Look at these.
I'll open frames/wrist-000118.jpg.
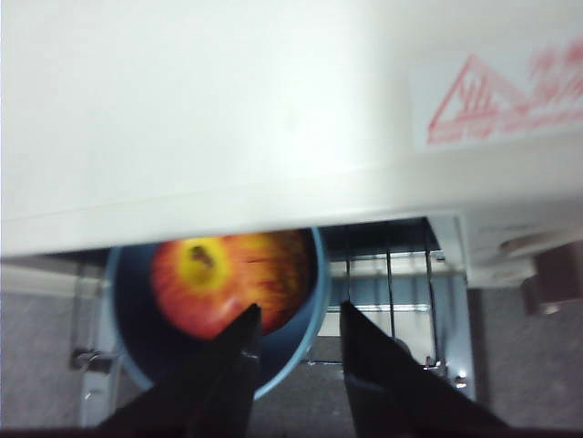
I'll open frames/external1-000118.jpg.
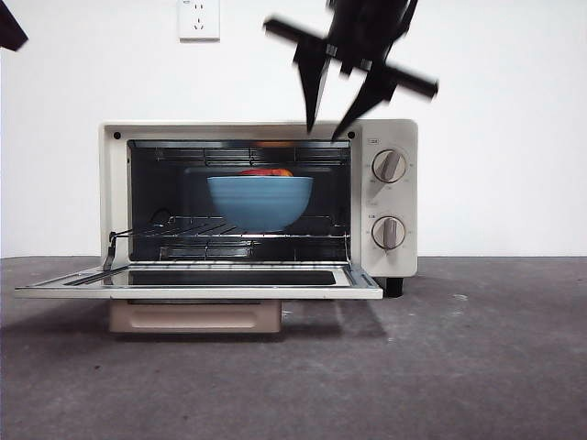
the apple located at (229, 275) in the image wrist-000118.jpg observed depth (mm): 178
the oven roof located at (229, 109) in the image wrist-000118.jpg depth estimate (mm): 115
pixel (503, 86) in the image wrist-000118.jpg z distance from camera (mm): 88
